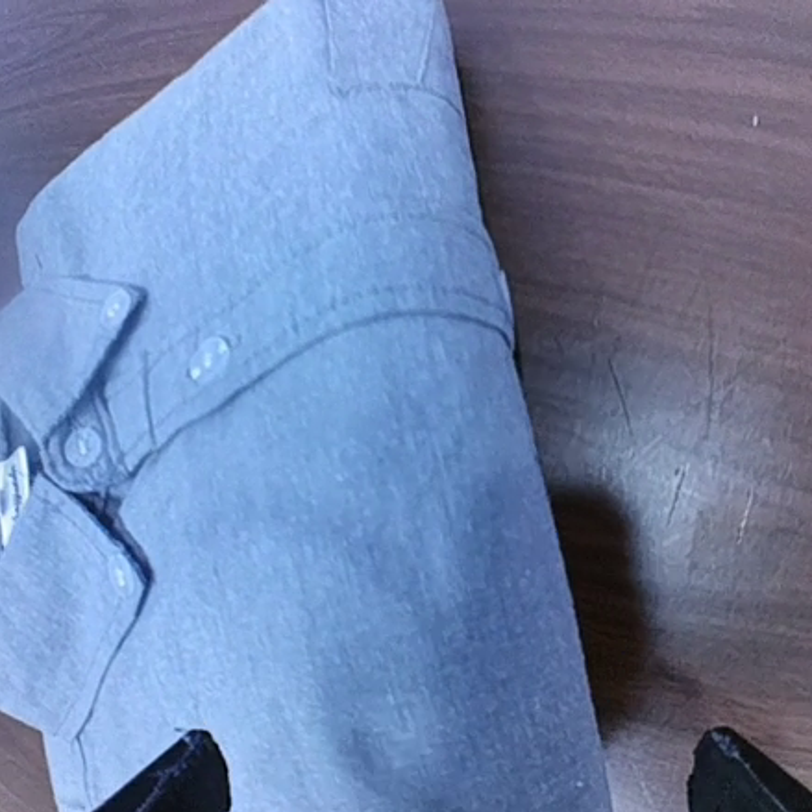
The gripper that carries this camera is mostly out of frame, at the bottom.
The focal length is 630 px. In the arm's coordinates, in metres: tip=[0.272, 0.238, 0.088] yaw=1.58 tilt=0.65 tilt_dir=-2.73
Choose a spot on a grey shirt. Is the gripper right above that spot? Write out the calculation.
Grey shirt: at (295, 520)
Going straight down, the gripper lands at: (478, 754)
Offset right in the image ≈ -0.037 m
Offset up in the image ≈ 0.043 m
Image right, in the arm's axes = (cos(yaw), sin(yaw)) = (cos(1.58), sin(1.58)) = (-0.009, 1.000)
Image up, in the arm's axes = (-sin(yaw), cos(yaw)) = (-1.000, -0.009)
Move = offset right × image right + offset up × image up = -0.037 × (-0.009, 1.000) + 0.043 × (-1.000, -0.009) = (-0.043, -0.037) m
Target = tip + move = (0.272, 0.238) + (-0.043, -0.037) = (0.229, 0.201) m
Length of the move = √((-0.043)² + (-0.037)²) = 0.057 m
Lined up (within 0.02 m)? 0.057 ≥ 0.02, so no
